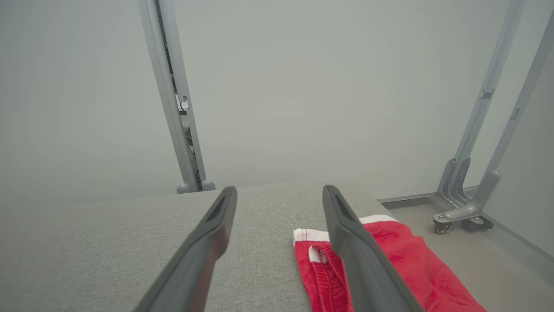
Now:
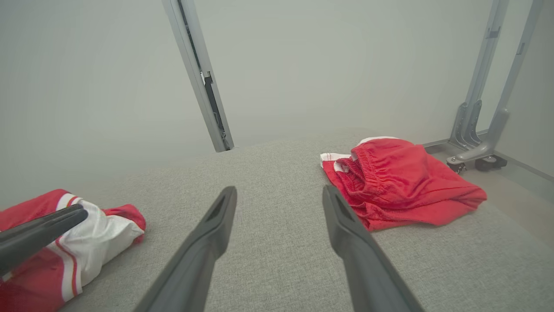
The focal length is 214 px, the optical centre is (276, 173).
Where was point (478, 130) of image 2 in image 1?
[465, 186]
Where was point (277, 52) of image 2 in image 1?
[264, 86]
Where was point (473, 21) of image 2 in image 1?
[468, 80]
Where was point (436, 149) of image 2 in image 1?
[422, 201]
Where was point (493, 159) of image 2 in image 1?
[480, 221]
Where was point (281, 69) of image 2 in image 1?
[267, 104]
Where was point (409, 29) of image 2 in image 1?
[405, 80]
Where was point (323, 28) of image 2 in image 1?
[317, 68]
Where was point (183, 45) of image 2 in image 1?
[159, 64]
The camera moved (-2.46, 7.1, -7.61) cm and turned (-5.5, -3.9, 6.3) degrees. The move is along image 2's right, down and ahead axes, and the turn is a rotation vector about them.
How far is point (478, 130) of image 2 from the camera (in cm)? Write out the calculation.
In image 1: (465, 186)
Lens distortion: too large to triangulate
Depth by eye ~ 89.1 cm
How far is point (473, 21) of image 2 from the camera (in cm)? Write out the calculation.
In image 1: (468, 80)
Lens distortion: too large to triangulate
Depth by eye ~ 67.5 cm
